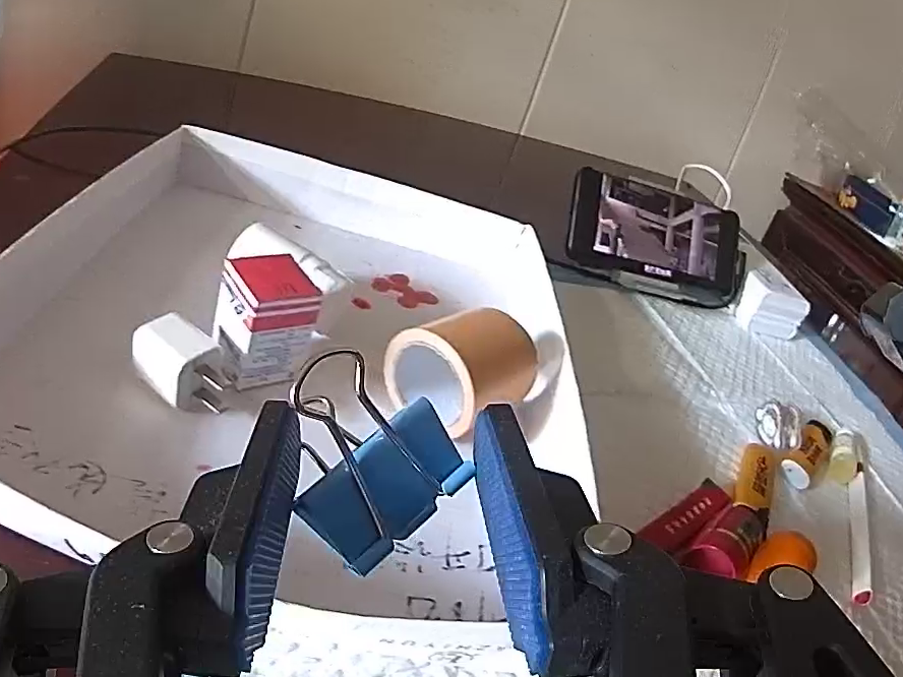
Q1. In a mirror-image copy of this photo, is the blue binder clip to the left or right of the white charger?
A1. Left.

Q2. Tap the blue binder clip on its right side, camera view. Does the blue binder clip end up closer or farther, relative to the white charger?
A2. Closer.

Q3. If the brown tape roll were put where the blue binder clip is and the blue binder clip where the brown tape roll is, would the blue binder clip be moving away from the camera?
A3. Yes.

